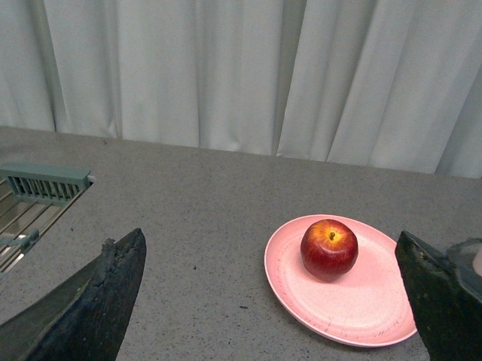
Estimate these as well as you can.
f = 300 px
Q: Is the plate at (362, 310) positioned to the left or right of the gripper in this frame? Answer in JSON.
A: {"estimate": "right"}
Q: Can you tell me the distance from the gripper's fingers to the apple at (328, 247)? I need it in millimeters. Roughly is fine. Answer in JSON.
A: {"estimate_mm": 326}
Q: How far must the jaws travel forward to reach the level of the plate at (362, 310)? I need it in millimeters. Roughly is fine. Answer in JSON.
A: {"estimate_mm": 182}
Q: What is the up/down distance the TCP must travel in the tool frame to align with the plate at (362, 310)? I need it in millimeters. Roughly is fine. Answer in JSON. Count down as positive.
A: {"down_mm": 278}
